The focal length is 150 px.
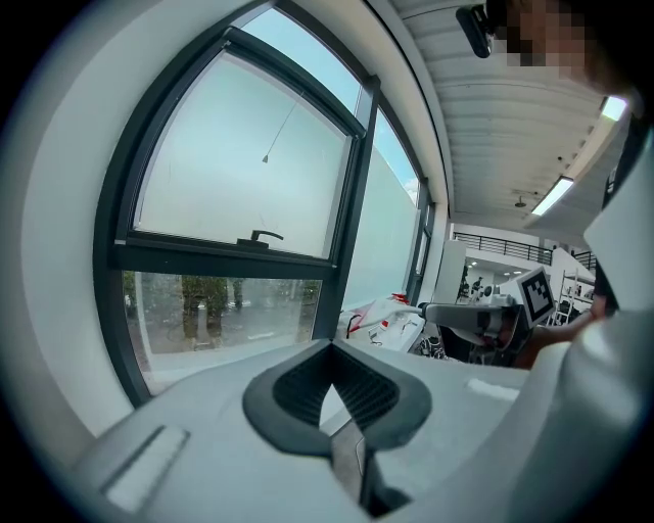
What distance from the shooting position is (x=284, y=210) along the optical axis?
0.607 metres

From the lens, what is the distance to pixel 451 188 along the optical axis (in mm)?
2169

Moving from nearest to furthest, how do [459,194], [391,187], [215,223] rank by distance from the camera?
[215,223], [391,187], [459,194]

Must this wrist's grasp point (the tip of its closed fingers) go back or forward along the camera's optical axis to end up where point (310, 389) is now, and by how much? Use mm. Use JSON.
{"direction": "back", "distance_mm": 32}

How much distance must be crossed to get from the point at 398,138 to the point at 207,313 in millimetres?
2135

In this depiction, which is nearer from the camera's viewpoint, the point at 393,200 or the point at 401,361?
the point at 401,361

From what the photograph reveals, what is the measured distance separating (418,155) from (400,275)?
1616mm

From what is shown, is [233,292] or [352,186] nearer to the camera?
[233,292]

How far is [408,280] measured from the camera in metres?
2.061

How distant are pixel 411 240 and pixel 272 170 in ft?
6.708

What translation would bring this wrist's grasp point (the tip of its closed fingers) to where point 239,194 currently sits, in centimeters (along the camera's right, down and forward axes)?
(-32.0, -29.0, 35.5)

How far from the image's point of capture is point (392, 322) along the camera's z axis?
1407 mm

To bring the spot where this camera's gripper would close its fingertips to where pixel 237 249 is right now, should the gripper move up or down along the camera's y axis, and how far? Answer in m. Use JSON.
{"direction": "up", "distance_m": 0.095}

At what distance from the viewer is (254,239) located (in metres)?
0.526

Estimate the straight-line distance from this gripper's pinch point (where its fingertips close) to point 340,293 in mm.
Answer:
730

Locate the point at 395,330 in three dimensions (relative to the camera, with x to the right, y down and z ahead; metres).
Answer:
(0.658, 0.676, 1.379)

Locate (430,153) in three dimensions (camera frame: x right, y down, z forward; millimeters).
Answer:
(1275, -1372, 1489)

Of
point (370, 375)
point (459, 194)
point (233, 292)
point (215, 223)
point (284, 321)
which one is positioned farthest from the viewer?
point (459, 194)

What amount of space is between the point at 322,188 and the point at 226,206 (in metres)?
0.460

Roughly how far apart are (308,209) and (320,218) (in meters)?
0.086

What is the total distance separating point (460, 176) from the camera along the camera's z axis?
1947mm

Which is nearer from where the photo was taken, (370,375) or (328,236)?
(370,375)

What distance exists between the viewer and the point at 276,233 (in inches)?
23.63

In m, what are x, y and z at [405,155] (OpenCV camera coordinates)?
(0.917, -1.295, 1.533)

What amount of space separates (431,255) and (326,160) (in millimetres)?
2788

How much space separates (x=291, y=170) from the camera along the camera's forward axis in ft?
1.922

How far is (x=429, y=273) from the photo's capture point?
262.3cm
